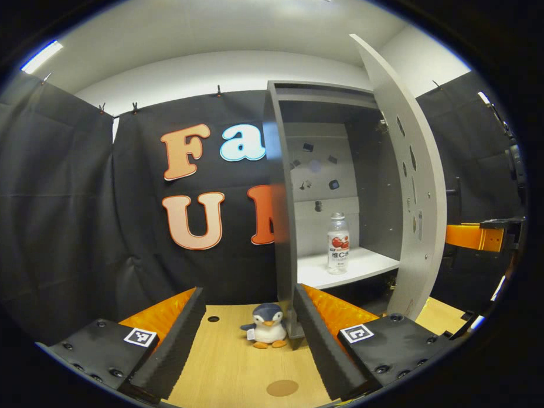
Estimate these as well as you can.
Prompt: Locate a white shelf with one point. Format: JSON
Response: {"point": [369, 263]}

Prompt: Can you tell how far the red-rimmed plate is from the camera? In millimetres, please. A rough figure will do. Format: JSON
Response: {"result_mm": null}

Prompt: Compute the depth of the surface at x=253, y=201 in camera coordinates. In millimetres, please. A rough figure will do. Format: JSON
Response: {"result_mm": 901}

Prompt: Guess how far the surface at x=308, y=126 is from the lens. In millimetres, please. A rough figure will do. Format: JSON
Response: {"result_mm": 766}

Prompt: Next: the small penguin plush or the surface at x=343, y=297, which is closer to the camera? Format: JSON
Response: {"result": "small penguin plush"}

